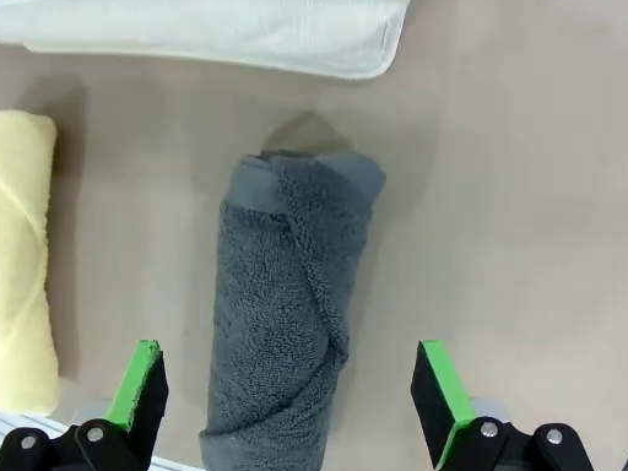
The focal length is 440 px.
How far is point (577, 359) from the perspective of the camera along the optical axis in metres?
0.270

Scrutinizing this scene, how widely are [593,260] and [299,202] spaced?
212mm

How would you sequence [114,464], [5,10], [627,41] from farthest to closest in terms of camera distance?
[627,41], [5,10], [114,464]

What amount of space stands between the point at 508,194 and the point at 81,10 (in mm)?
253

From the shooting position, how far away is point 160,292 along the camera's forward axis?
279 mm

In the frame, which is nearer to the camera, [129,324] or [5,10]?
[5,10]

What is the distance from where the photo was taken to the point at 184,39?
0.203 meters

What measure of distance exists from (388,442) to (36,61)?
1.238 feet

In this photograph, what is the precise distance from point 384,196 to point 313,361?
0.107 meters

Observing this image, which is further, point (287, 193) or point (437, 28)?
point (437, 28)

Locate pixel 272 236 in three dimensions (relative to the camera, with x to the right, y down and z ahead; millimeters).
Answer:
(-18, 0, 190)

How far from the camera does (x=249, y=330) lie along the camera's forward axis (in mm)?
204

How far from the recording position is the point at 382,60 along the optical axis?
0.235 metres

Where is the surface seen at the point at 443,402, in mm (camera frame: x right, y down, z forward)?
(33, 42, 103)

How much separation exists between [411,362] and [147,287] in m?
0.183

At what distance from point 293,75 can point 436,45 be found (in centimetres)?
8.7

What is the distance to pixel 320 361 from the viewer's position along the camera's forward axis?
0.696 feet

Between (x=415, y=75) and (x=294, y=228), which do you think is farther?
(x=415, y=75)

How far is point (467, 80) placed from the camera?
24.2 cm

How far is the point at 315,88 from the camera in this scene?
0.819ft

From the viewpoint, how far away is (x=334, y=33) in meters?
0.172

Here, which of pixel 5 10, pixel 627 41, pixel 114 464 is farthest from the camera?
pixel 627 41

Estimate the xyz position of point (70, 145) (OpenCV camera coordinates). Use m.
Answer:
(-0.166, -0.062, 0.264)
